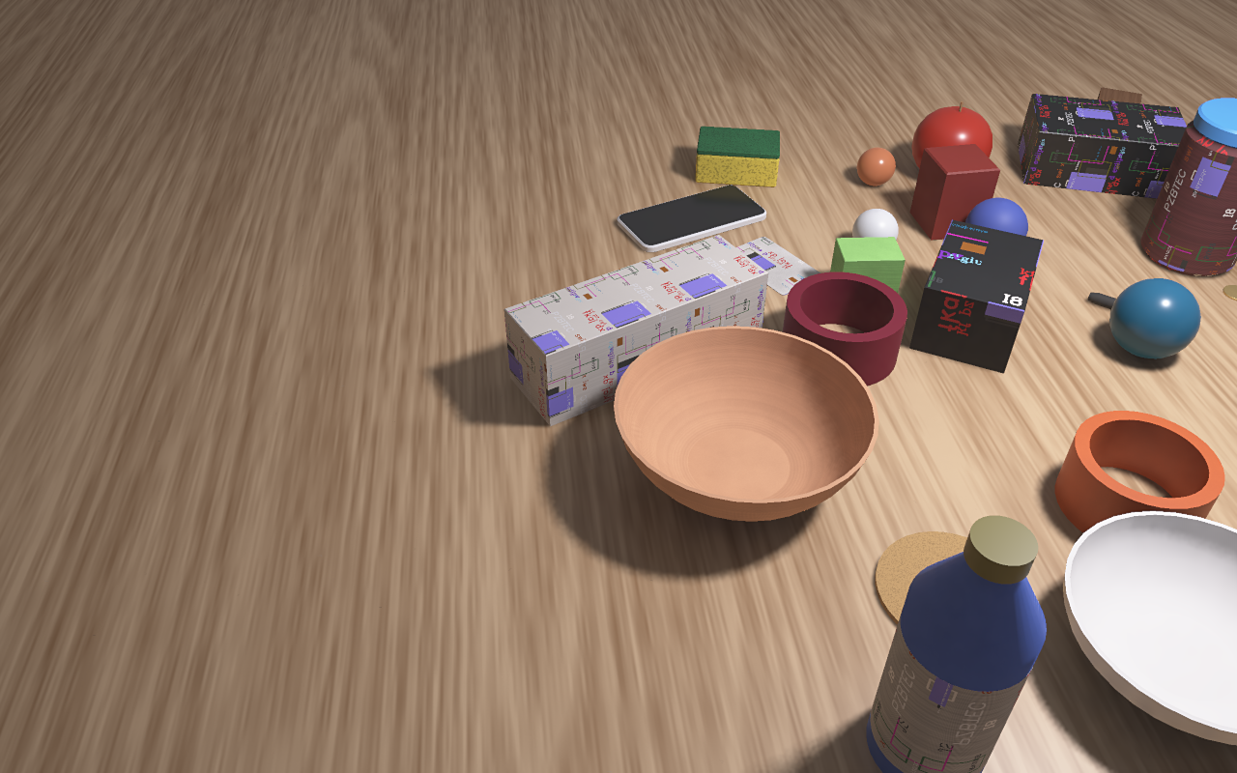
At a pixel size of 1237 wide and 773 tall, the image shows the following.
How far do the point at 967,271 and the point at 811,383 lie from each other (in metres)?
0.182

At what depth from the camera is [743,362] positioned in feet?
2.524

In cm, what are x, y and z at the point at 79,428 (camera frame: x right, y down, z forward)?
(-41.9, 3.3, 76.5)

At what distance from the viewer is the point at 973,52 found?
132.7 cm

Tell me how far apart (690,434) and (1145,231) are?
527 mm

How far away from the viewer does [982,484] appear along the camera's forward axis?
2.362ft

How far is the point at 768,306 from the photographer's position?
887 mm

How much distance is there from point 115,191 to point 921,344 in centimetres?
83.5

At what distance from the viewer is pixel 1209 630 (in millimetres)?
619

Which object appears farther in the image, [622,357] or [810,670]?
[622,357]

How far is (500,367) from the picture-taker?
2.696ft

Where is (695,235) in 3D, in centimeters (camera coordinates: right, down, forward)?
(7.5, -14.8, 96.5)

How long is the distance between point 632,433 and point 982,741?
0.309 meters

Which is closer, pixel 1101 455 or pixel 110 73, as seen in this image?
pixel 1101 455

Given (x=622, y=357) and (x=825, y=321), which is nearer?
(x=622, y=357)

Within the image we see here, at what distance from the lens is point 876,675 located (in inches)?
23.57

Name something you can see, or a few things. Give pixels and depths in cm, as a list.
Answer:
- bowl [745,421]: 76.3 cm
- sponge [737,157]: 103.2 cm

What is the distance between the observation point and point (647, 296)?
2.547 ft
